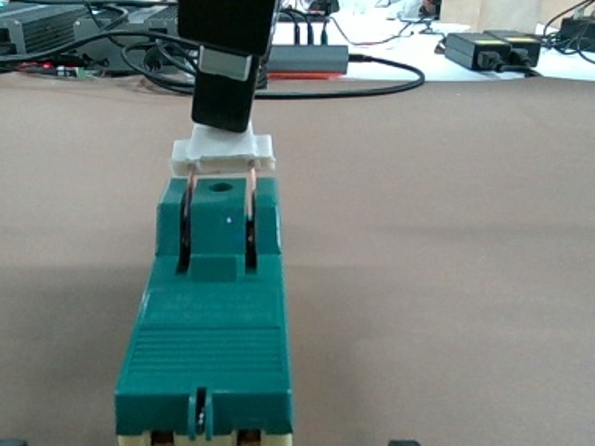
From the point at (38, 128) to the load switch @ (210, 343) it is 0.360 m.
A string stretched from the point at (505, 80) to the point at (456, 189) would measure 0.342 m.
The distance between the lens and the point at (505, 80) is 0.642 m.
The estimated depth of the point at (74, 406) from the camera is 0.174 m.
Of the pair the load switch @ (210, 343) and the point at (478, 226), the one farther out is the point at (478, 226).
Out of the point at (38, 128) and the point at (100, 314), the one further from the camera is the point at (38, 128).
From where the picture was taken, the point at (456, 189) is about 0.350 m away.
